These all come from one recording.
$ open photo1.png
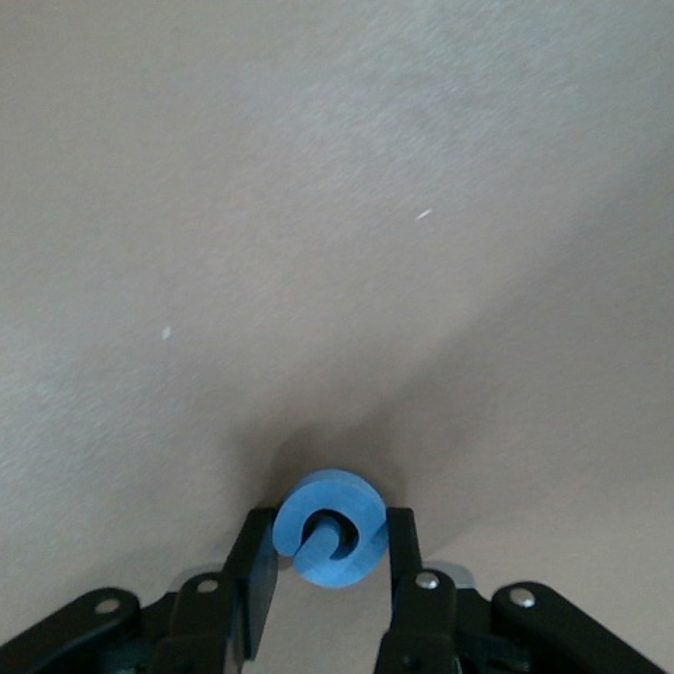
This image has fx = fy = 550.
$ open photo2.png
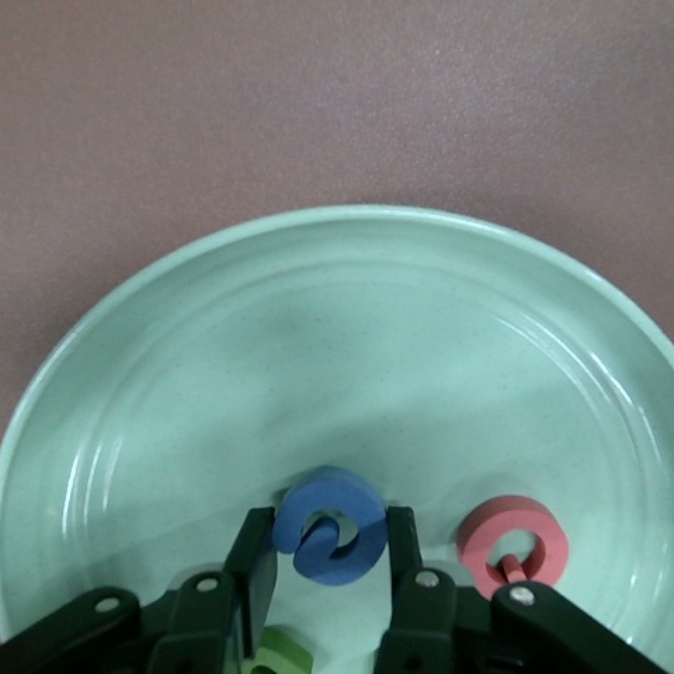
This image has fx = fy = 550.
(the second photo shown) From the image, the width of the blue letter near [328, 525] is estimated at 29 millimetres.
